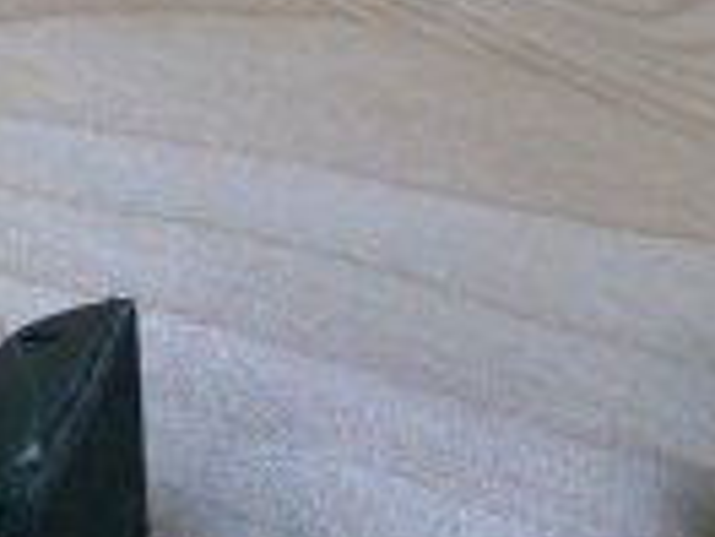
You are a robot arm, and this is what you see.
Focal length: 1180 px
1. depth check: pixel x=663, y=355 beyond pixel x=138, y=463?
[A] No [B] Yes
B
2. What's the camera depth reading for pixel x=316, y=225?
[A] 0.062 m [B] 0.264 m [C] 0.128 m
C
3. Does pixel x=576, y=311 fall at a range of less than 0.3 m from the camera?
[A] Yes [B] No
A
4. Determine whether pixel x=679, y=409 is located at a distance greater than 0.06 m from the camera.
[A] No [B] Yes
B
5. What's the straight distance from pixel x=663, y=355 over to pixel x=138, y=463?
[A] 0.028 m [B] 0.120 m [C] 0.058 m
C
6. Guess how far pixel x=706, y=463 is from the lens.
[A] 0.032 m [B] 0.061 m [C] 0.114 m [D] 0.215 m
C
